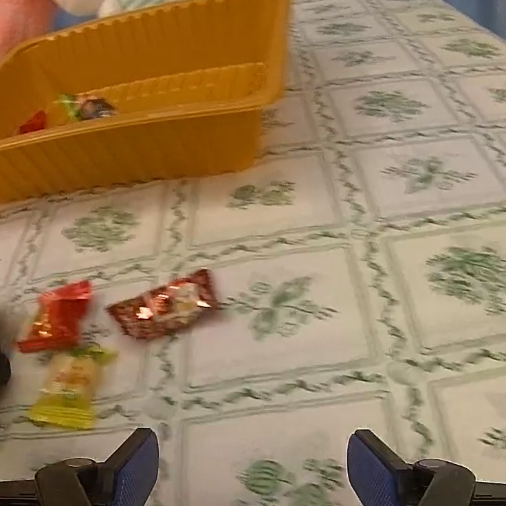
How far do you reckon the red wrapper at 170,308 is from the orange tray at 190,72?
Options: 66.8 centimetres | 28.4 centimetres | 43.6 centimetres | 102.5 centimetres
28.4 centimetres
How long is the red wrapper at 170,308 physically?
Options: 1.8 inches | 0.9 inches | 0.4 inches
1.8 inches
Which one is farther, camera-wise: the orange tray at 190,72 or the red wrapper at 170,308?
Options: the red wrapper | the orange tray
the orange tray
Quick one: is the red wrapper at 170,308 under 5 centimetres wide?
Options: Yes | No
Yes
